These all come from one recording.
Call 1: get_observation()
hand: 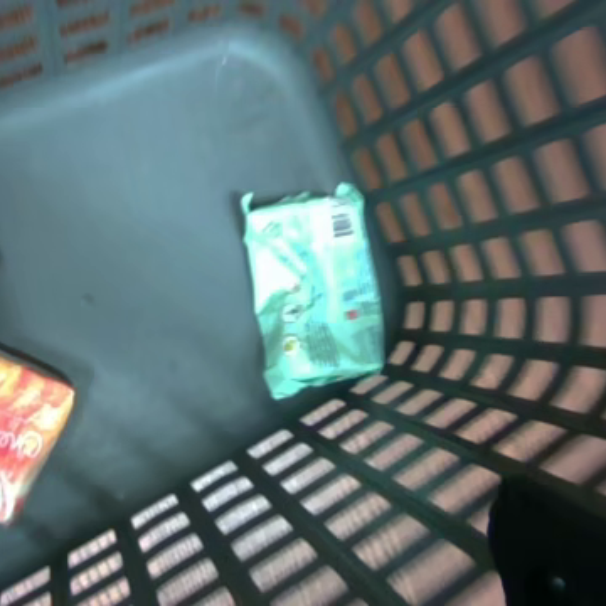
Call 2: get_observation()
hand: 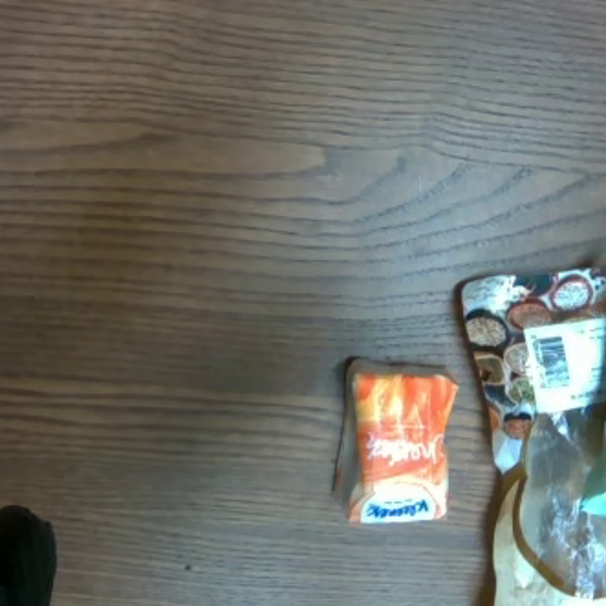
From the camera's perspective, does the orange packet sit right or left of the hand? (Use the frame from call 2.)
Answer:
right
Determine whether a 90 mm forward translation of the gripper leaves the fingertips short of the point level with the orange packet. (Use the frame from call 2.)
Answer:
yes
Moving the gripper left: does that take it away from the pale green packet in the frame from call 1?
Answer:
yes
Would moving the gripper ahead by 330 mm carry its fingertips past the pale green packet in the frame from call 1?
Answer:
yes
